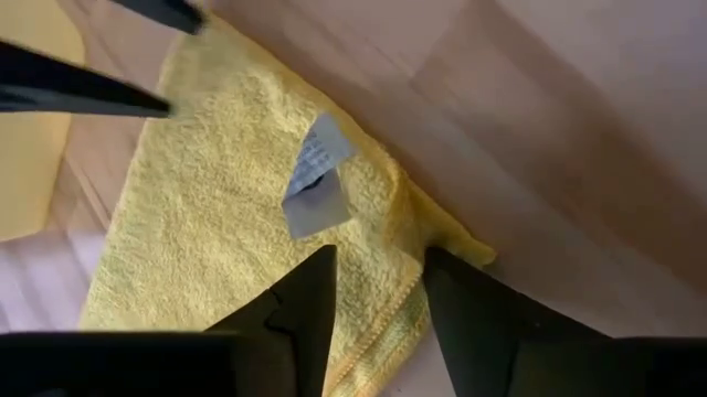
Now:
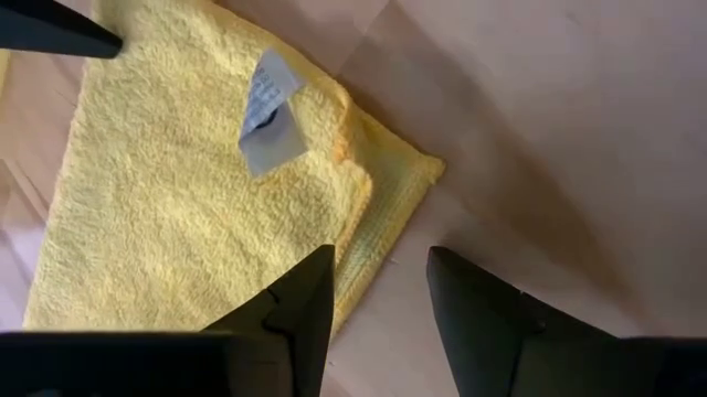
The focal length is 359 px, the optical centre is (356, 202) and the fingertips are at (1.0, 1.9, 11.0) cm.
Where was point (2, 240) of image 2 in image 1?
[67, 246]
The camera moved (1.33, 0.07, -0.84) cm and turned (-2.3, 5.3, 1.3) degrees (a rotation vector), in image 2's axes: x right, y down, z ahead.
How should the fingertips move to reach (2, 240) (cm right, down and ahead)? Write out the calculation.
In image 1: (67, 246)
Lens distortion: small
Without the rotation = (67, 246) rotated by (2.3, -5.3, -1.3) degrees = (10, 242)
Shift in x = 10 - 2 = 8 px, too small to triangulate
Depth by eye: about 22.7 cm
Right of the camera: about -22.7 cm
Down from the camera: about 2.5 cm
Offset = (right, down, depth) - fingertips = (-22.7, 2.5, 22.7) - (1.0, 1.9, 11.0) = (-23.7, 0.6, 11.7) cm
Would closing now pinch that exact spot? no
